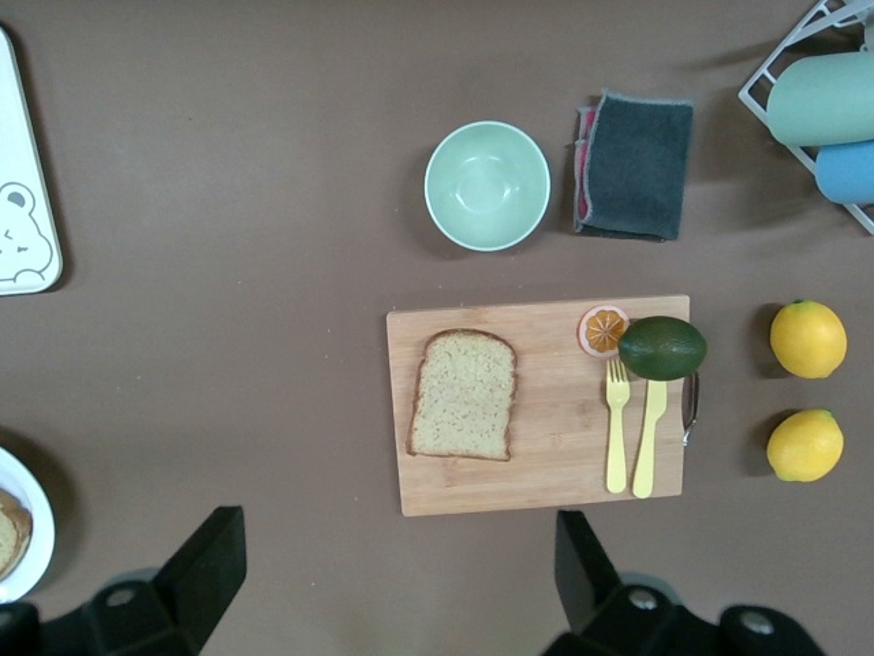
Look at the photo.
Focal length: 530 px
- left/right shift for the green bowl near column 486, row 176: right by 0.06 m
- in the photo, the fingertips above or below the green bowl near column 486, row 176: below
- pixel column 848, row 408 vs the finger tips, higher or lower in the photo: higher
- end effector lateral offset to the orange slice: right by 0.19 m
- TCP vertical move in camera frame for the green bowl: up
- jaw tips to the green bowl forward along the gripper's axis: 0.39 m
